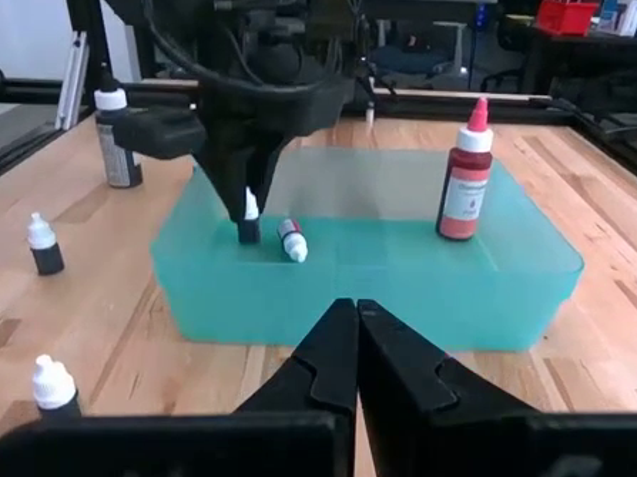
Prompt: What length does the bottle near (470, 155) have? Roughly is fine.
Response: 5 inches

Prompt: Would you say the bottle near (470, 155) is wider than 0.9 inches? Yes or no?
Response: yes

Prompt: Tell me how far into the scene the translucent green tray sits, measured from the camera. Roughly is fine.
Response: 10 inches

